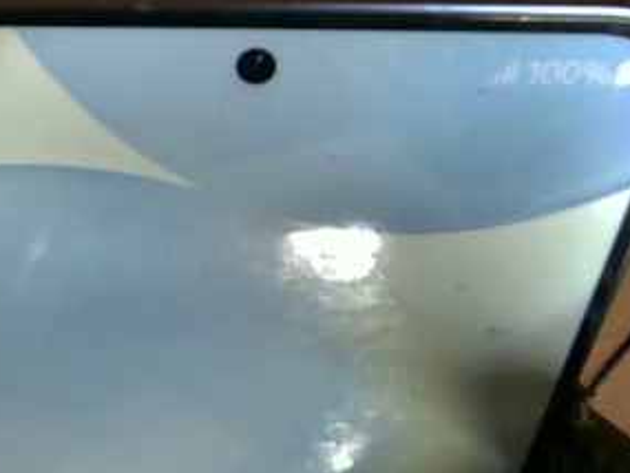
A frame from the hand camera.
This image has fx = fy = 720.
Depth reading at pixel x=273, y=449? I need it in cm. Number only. 8.6
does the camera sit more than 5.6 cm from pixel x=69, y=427 yep
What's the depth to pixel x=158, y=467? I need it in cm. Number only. 8.6
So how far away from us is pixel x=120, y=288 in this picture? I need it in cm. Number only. 7.1
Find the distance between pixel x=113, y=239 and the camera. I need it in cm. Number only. 6.7
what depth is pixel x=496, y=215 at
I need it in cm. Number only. 7.2
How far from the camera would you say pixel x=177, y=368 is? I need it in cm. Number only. 7.8
